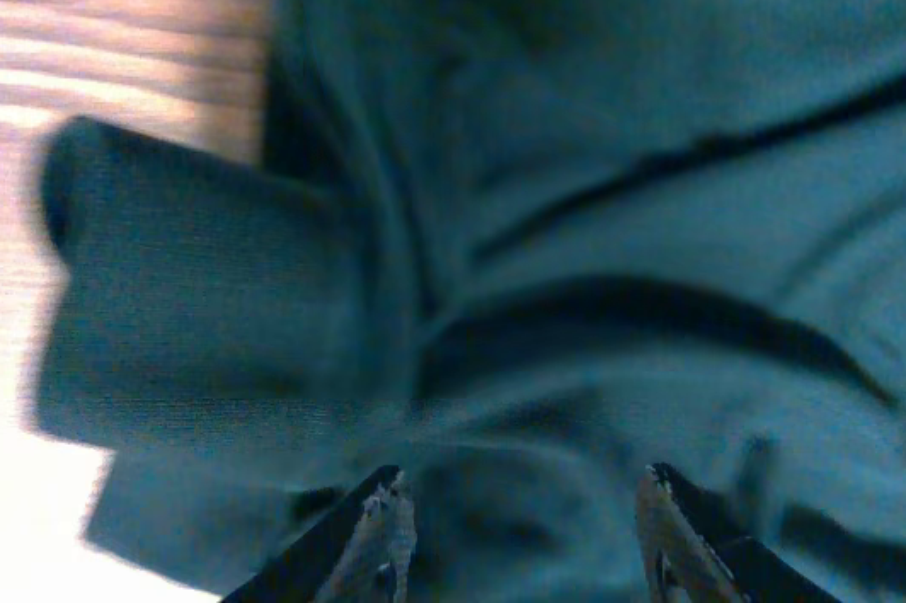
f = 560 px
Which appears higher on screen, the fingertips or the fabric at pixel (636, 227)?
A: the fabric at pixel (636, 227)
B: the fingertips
A
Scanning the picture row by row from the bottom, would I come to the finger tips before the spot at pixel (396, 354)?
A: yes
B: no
A
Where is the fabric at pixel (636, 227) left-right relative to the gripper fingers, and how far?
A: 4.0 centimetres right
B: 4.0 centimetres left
A
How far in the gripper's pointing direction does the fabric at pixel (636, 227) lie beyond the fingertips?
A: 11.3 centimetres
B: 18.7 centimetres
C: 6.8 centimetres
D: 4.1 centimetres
A
